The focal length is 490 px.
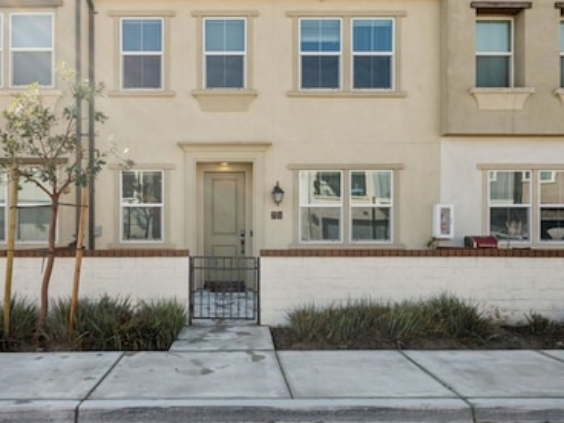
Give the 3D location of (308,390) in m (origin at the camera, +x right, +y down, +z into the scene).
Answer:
(0.26, 1.84, 5.06)

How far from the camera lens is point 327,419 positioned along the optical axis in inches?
178

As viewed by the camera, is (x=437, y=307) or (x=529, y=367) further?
(x=437, y=307)

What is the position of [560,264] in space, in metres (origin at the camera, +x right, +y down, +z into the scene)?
(4.41, 0.88, 8.54)

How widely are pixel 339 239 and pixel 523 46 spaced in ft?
18.6

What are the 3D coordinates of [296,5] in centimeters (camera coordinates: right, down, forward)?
(26, -452, 1128)

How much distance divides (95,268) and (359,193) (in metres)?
6.08

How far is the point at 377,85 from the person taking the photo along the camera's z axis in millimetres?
11507

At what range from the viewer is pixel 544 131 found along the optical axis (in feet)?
37.8

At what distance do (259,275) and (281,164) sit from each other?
362 cm

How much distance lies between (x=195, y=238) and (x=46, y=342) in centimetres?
477

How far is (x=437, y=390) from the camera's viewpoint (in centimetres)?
519

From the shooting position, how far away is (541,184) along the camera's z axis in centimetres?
1172

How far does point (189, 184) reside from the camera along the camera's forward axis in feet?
35.3

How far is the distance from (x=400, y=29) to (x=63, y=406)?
1033 cm

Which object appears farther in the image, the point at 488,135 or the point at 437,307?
the point at 488,135

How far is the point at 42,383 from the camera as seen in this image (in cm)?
495

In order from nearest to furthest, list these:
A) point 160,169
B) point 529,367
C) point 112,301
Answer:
1. point 529,367
2. point 112,301
3. point 160,169

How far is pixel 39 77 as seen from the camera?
10501mm

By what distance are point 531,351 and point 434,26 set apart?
7463mm

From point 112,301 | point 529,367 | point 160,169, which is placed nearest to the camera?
point 529,367

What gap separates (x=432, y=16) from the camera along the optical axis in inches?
456

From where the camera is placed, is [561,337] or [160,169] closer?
[561,337]
